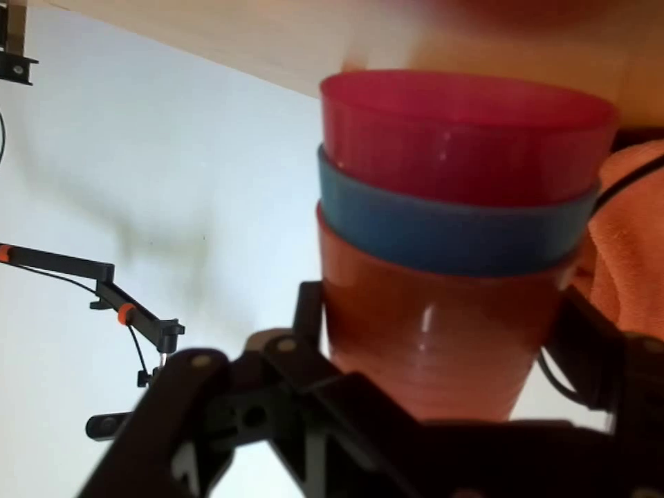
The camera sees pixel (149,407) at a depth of 3.8 inches.
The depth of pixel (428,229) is 4.3 inches.
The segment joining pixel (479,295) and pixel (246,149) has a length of 27.0 inches.
